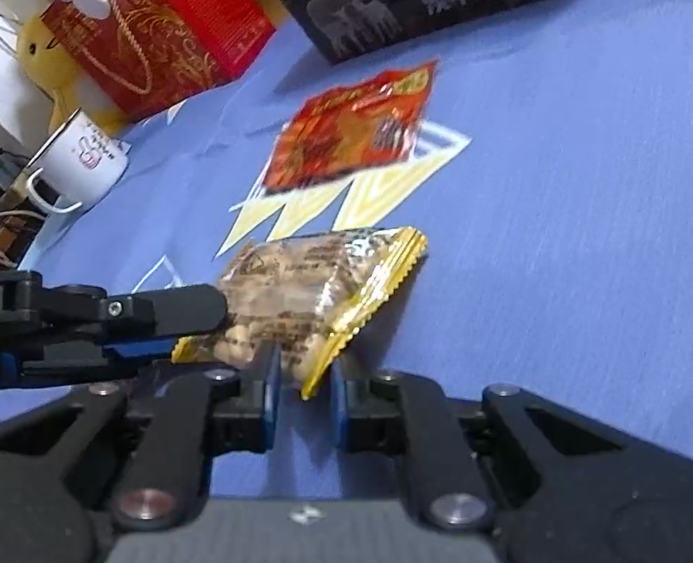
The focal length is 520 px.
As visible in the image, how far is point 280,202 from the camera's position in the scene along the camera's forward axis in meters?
0.256

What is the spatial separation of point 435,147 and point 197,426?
160 millimetres

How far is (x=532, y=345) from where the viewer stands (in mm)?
130

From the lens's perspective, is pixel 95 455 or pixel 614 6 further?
pixel 614 6

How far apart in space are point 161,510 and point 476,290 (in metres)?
0.116

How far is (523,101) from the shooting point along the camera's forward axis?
0.187 meters

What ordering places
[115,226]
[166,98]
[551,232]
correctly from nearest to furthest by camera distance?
1. [551,232]
2. [115,226]
3. [166,98]

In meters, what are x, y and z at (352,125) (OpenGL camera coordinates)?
(0.004, 0.075, -0.248)

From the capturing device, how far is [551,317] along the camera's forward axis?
131 mm

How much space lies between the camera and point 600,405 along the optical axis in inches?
4.31

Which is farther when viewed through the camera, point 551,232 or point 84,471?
point 551,232

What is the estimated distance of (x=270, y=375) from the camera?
0.363ft

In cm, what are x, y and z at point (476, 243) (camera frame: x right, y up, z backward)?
(4.1, 1.1, -16.3)

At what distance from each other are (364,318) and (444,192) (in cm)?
6.5

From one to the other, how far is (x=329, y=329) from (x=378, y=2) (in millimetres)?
222

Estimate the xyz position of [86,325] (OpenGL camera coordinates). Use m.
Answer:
(-0.089, -0.017, -0.167)

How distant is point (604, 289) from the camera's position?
0.410 ft

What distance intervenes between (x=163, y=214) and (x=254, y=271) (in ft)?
0.636

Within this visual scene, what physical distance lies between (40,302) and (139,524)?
12.8 centimetres

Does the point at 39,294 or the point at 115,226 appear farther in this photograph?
the point at 115,226

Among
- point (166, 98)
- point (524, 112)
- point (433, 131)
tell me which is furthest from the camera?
point (166, 98)

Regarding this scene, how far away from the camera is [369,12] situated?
0.287 m

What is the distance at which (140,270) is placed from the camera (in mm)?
310
